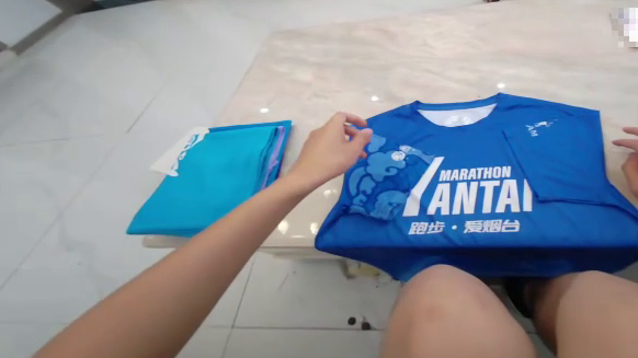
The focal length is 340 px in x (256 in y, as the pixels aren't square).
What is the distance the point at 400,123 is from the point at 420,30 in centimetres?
34.2

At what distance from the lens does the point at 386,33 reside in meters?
0.722

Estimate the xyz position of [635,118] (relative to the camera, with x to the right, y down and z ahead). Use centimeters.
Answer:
(46.1, -9.9, 39.9)

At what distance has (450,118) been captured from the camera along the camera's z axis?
0.540 metres

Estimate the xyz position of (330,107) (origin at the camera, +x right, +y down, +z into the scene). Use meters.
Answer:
(0.018, -0.185, 0.679)

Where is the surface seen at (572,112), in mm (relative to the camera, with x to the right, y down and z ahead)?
(386, -121, 441)

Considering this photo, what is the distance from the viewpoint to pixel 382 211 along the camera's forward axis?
512mm

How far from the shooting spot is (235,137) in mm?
680

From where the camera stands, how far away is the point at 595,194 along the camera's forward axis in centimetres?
39.5

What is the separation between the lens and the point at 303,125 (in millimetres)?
679

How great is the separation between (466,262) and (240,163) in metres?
0.440

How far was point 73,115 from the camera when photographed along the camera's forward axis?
2.028 m

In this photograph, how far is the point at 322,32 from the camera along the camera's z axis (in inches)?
33.07

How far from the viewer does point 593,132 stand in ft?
1.371
